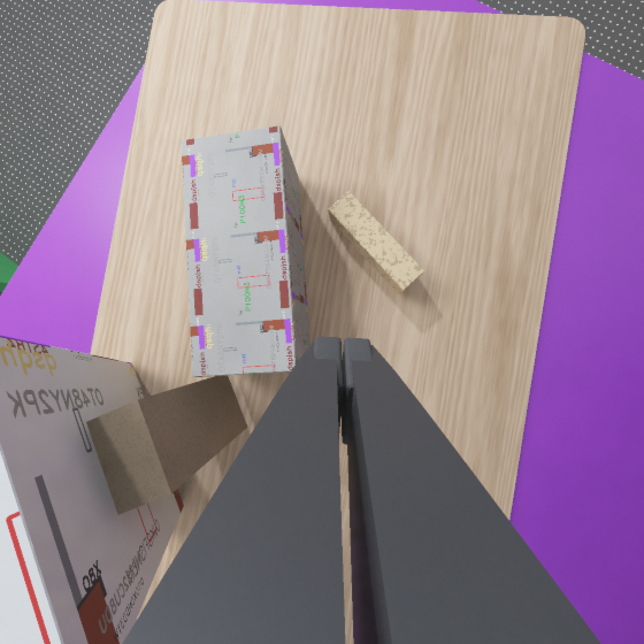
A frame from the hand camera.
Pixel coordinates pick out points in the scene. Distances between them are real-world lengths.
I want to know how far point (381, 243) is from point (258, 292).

12 cm

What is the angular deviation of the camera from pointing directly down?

7°

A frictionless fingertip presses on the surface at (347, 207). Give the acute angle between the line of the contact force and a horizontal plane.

90°

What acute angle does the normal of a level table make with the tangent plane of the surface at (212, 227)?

90°

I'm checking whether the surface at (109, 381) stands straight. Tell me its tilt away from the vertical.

24°

